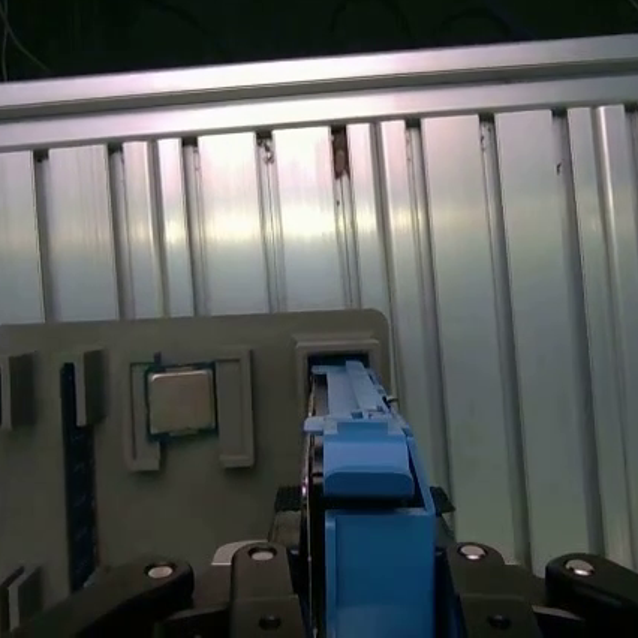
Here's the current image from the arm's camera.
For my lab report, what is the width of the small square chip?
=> 3.2 cm
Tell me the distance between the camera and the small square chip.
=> 29.7 cm
